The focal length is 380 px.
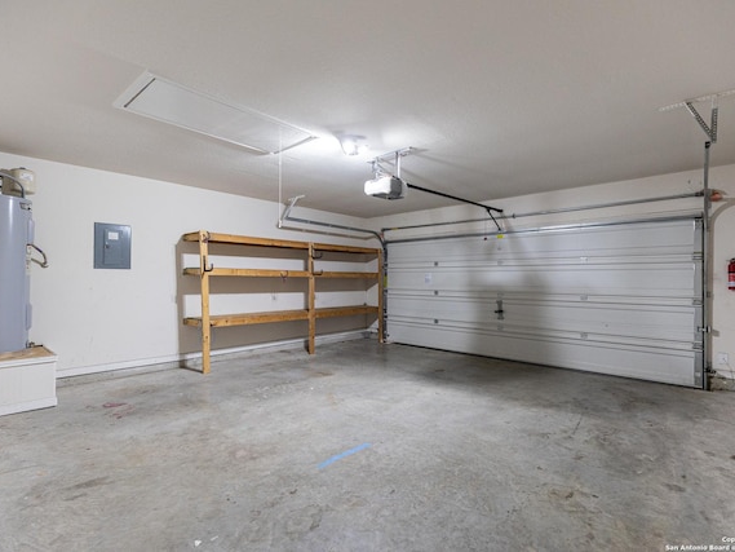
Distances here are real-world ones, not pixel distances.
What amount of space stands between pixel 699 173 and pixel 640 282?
1308 millimetres

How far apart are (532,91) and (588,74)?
1.05ft

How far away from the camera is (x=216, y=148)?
359 cm

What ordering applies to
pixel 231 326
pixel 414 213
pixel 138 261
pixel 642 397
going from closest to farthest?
1. pixel 642 397
2. pixel 138 261
3. pixel 231 326
4. pixel 414 213

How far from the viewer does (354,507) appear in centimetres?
193

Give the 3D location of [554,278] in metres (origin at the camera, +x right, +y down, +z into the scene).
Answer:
(2.54, 0.04, 5.23)

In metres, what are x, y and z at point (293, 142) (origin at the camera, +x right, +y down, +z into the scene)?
(-0.66, -1.20, 3.43)

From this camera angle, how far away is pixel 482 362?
215 inches

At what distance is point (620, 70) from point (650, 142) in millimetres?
1565

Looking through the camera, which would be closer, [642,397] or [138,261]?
[642,397]

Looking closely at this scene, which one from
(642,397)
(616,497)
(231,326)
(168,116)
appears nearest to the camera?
(616,497)

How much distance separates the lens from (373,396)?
3794mm

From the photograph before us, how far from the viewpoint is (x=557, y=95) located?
101 inches

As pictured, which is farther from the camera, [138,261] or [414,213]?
[414,213]

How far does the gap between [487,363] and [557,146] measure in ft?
9.94

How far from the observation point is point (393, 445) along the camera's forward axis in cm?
266

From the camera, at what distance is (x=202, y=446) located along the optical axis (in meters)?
2.62

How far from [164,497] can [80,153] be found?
11.3ft

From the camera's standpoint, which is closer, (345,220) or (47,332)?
(47,332)

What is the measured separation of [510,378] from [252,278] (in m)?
3.82

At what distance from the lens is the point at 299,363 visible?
17.0 ft

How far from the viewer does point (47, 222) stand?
400cm

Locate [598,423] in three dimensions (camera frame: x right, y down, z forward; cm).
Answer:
(186, 118, 310)
